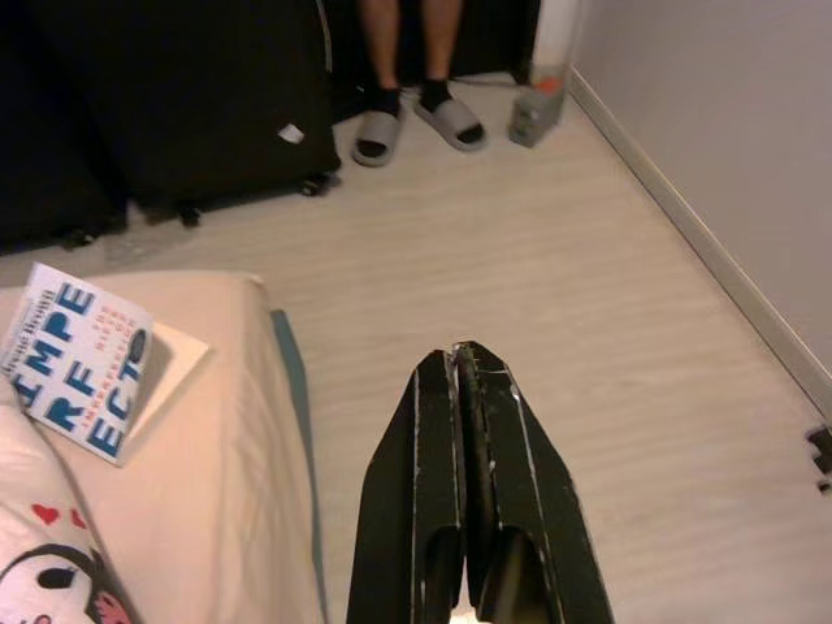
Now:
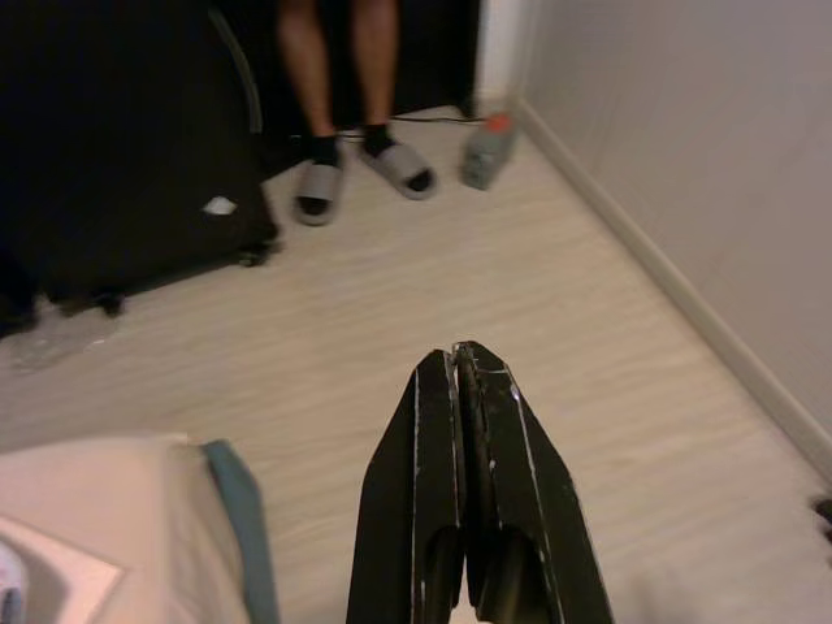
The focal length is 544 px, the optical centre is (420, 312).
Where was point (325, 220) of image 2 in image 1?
[382, 162]
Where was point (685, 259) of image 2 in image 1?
[711, 211]
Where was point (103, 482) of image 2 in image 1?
[196, 295]
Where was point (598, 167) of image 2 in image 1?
[639, 128]
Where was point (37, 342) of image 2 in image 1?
[126, 243]
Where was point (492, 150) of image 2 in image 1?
[539, 107]
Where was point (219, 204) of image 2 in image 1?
[290, 132]
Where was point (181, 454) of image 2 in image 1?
[255, 291]
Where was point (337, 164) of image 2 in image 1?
[397, 114]
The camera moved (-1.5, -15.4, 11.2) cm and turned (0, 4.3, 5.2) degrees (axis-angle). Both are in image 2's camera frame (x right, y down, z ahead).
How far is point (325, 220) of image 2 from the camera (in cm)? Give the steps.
In image 1: (382, 162)
Lens distortion: small
With the camera's turn undone = (382, 162) rotated by (0, -4.3, -5.2) degrees = (327, 167)
Parallax in y = 167 - 220 = -53 px
Pixels from centre = 167 - 312 = -145 px
Depth = (focal length * move down - pixels from centre * move ahead) / parallax = (544 * (-15.4) - (-145) * 11.2) / (-53) = (-8377.6 - (-1624)) / (-53) = -6753.6 / (-53) = 127.4 cm
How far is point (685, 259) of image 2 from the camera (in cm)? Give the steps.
In image 1: (711, 211)
Lens distortion: small
With the camera's turn undone = (711, 211) rotated by (0, -4.3, -5.2) degrees = (651, 191)
Parallax in y = 191 - 259 = -68 px
Pixels from centre = 191 - 312 = -121 px
Depth = (focal length * move down - pixels from centre * move ahead) / parallax = (544 * (-15.4) - (-121) * 11.2) / (-68) = (-8377.6 - (-1355.2)) / (-68) = -7022.4 / (-68) = 103.3 cm
